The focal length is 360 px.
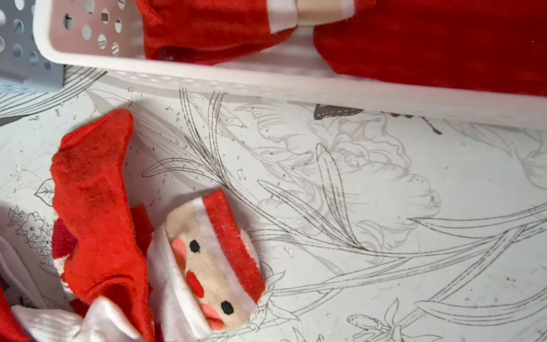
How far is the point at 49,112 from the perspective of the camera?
9.73 inches

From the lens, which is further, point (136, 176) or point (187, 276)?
point (136, 176)

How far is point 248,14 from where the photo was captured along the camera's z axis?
20.6cm

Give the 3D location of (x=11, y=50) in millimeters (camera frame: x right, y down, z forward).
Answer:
(-155, -68, 181)

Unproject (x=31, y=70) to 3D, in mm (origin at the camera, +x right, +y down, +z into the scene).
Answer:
(-159, -63, 205)

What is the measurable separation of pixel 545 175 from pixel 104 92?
0.871ft

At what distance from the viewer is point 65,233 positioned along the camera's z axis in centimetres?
22.8

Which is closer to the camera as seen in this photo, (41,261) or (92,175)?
(92,175)

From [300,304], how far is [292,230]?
0.141 ft

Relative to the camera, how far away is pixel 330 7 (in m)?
0.21

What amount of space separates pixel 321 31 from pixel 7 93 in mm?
246

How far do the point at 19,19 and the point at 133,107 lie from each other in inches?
3.49

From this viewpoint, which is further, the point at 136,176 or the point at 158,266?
the point at 136,176

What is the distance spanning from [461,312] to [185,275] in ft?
0.50

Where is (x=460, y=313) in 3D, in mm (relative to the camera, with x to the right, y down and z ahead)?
(97, 73, 230)

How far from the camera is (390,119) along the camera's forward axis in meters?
0.23

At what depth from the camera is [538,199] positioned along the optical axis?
0.23 metres

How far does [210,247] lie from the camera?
0.21 metres

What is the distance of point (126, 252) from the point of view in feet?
0.63

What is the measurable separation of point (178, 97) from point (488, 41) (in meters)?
0.17

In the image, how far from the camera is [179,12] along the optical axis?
0.664ft
